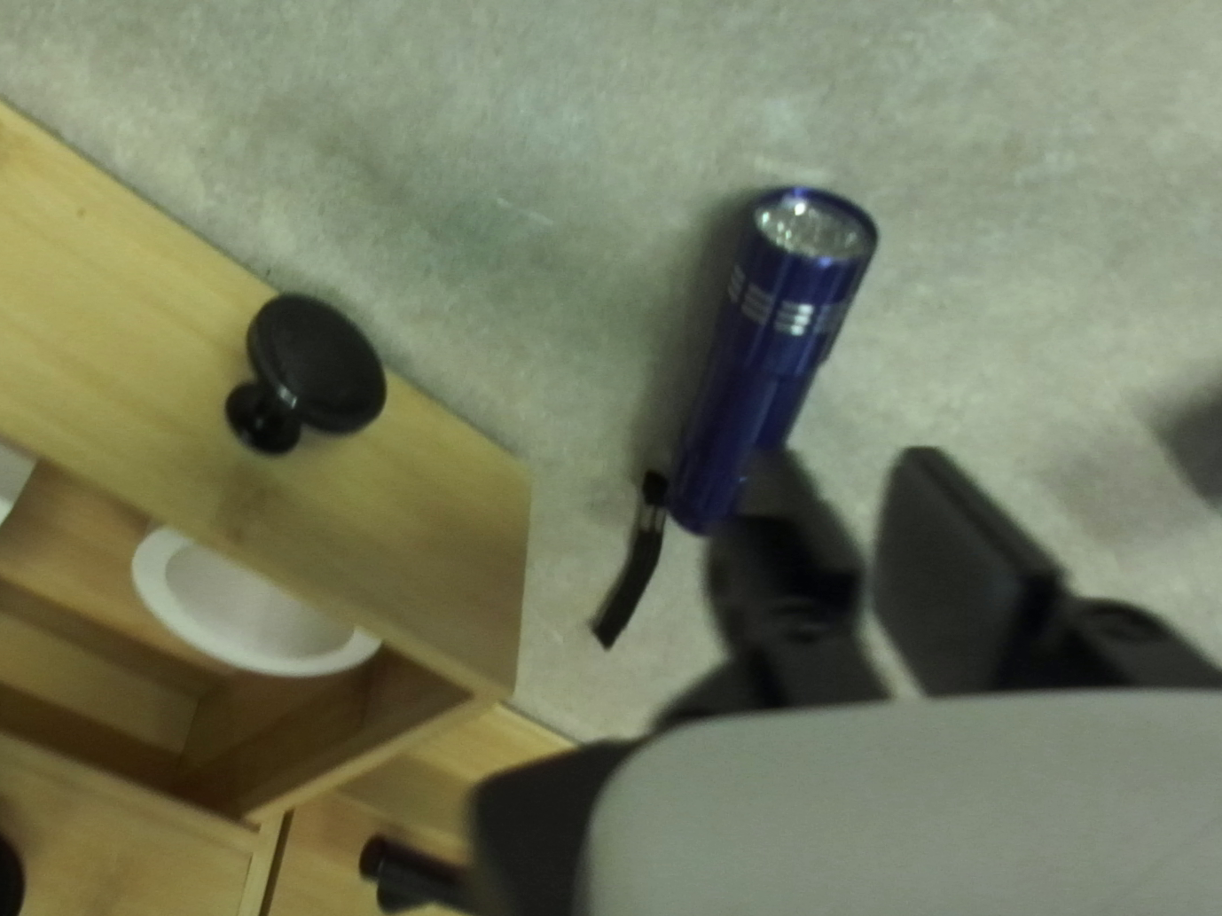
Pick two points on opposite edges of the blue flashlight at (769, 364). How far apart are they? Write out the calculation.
True size ≈ 2.2 cm
Edges: (713, 345), (812, 379)
Size in the image = √((812 - 713)² + (379 - 345)²) = 105 px
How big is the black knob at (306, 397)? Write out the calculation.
True size ≈ 3.1 cm
Edges: (291, 447), (334, 308)
Size in the image = √((334 - 291)² + (447 - 308)²) = 145 px
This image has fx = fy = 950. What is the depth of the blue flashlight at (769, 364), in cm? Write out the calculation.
Depth = focal length · true size / size in the image = 950 · 2.2 / 105 = 19.9 cm
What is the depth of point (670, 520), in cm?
13.0
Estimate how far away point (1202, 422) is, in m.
0.226
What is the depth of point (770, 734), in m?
0.079
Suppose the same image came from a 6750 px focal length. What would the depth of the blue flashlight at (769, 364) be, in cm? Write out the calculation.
Depth = focal length · true size / size in the image = 6750 · 2.2 / 105 = 141.4 cm
